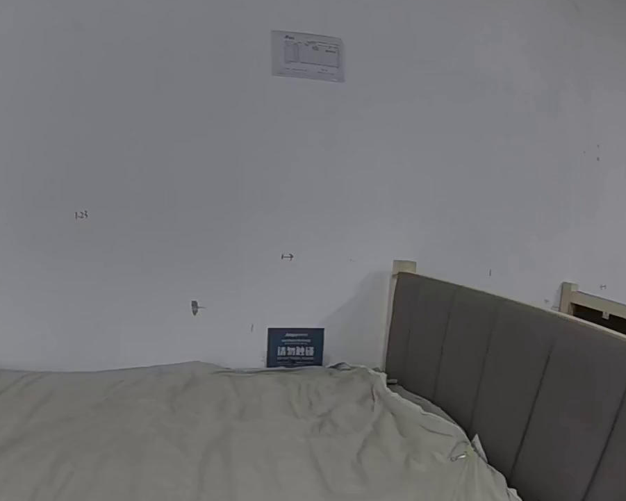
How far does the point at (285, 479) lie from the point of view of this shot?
Maybe 55.3 cm.
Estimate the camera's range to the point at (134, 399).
Approximately 79.5 cm.
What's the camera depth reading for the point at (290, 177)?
About 117.4 cm from the camera.
